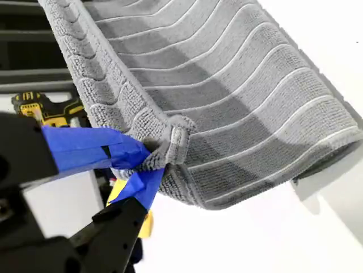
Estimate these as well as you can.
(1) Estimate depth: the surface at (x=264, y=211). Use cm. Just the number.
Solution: 22.8
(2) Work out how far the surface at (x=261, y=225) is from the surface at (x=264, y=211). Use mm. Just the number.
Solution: 15
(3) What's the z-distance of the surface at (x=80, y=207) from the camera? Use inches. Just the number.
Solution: 31.1
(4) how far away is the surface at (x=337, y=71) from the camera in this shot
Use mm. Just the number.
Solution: 160
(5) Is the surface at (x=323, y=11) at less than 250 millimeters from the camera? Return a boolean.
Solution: True
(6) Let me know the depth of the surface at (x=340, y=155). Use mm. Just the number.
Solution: 161
